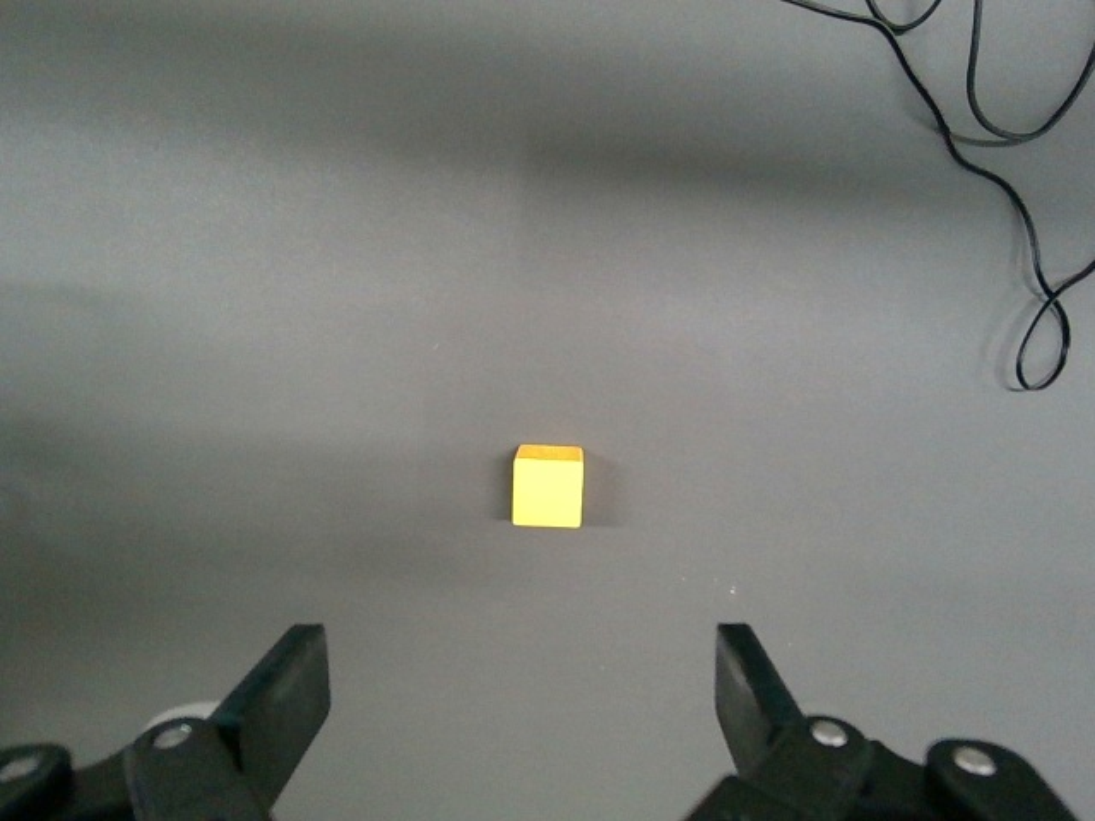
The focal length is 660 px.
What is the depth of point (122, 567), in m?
0.54
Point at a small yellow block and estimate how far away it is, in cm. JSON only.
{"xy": [550, 471], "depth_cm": 47.8}
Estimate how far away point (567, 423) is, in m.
0.52
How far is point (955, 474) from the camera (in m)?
0.53
